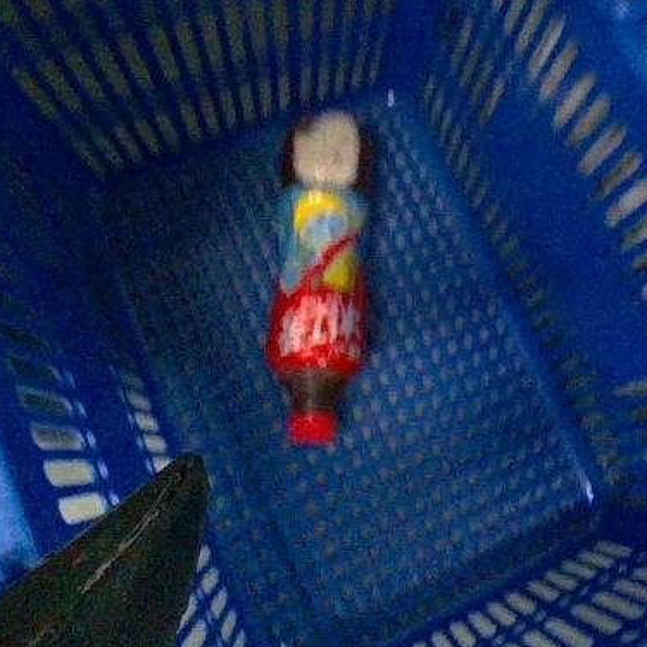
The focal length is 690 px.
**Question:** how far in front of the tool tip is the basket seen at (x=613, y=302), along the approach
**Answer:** about 27.1 centimeters

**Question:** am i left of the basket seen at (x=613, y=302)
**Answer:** yes

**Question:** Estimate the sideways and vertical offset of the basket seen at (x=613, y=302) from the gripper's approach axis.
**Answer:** 9.8 centimeters right, then 11.4 centimeters down

